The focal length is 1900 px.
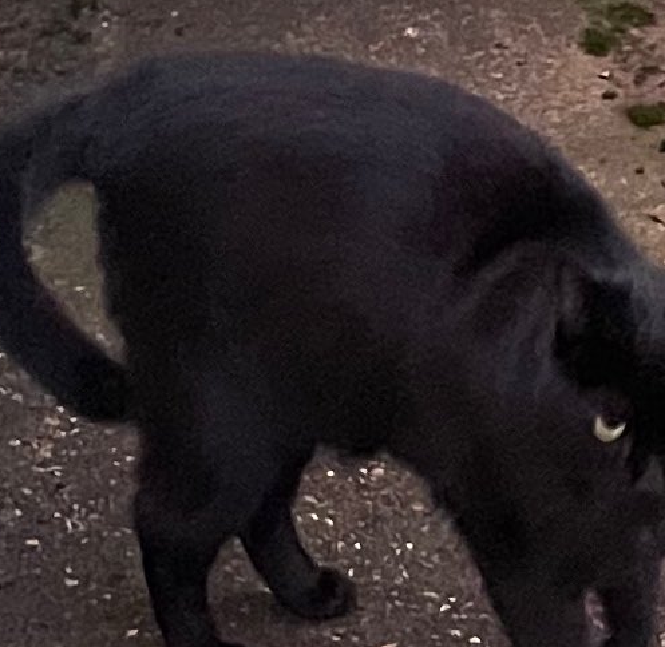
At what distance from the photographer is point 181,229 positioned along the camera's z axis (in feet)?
6.64

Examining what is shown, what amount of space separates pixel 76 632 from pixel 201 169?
2.27ft

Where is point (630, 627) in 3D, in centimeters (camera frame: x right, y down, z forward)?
(34, 35, 217)

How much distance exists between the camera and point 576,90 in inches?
129

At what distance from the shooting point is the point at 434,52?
11.0ft

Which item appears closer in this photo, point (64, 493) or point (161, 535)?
point (161, 535)

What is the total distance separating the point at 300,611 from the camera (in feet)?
7.83

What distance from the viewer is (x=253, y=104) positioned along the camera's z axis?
202 centimetres

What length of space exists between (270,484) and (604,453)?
464mm

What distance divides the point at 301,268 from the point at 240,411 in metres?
0.18

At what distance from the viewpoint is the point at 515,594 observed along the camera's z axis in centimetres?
202

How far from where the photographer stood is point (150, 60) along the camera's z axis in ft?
6.95

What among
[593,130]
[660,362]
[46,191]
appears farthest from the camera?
[593,130]

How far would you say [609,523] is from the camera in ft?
6.27

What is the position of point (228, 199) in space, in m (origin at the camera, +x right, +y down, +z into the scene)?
(-0.11, -0.13, 2.00)

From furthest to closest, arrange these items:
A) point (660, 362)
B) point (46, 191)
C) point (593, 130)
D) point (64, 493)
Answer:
1. point (593, 130)
2. point (64, 493)
3. point (46, 191)
4. point (660, 362)

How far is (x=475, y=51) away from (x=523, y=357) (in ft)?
5.11

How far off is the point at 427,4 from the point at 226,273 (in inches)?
62.4

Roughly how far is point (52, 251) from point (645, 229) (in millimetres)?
924

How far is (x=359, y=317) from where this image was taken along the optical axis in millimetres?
1989

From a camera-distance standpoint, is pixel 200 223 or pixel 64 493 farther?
pixel 64 493

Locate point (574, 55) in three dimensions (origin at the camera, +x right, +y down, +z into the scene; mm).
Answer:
(428, -474, 3358)
